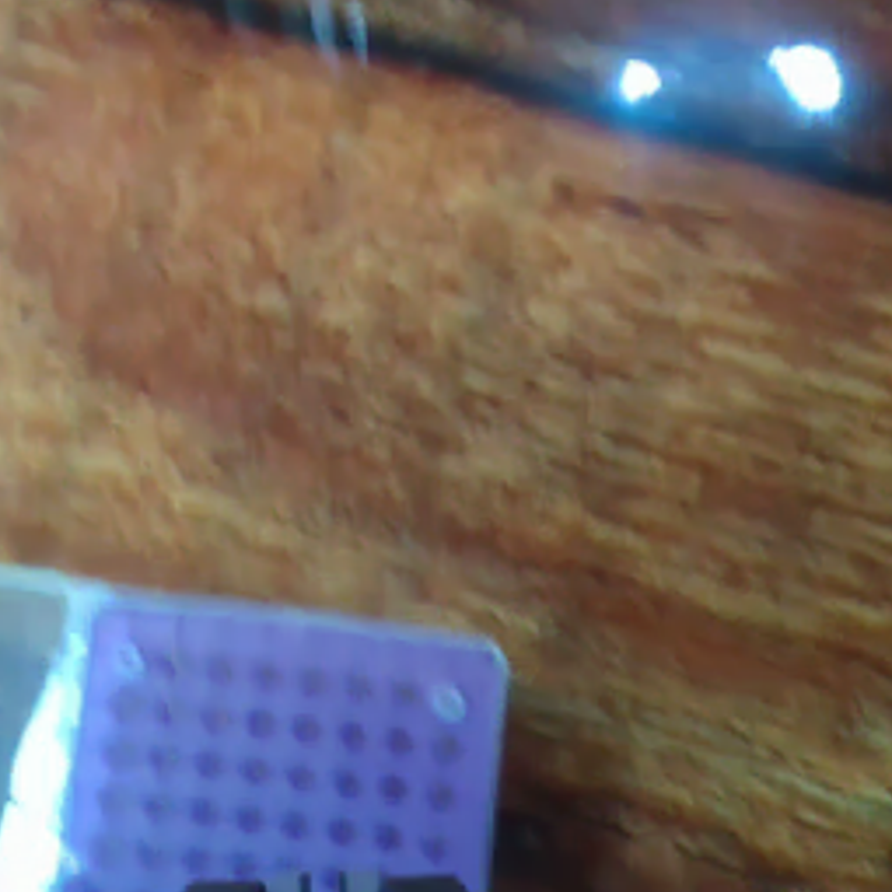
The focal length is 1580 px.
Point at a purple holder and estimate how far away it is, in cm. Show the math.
Pixel: (288, 743)
Endpoints: (73, 764), (491, 804)
Size in pixels = √((491 − 73)² + (804 − 764)²) = 420 px
Actual size ≈ 8.0 cm
Distance = focal length × actual size / size in pixels = 1580 × 8.0 / 420 = 30.1 cm
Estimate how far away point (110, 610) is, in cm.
30.6
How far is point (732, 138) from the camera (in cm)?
35.3
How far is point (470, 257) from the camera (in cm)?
35.4
